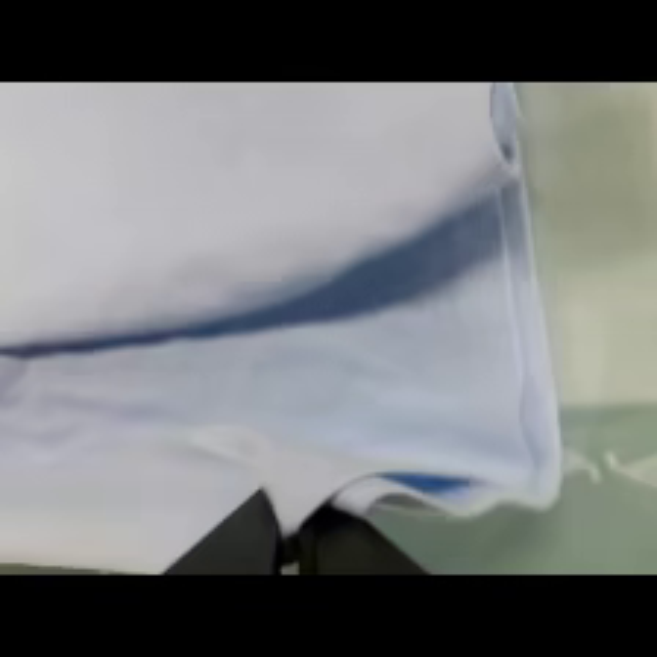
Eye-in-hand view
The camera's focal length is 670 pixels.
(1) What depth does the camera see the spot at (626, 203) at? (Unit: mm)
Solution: 201 millimetres
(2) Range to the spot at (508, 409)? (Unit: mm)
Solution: 240 millimetres
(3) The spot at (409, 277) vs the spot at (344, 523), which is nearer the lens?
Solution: the spot at (344, 523)
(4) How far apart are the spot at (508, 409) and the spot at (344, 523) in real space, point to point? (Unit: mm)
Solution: 107 millimetres
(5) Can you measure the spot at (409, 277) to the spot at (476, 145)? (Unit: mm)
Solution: 50 millimetres
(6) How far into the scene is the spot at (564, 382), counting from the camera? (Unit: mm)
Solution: 225 millimetres
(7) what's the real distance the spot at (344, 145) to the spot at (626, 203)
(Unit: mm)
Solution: 95 millimetres
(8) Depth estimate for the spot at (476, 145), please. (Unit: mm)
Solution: 219 millimetres
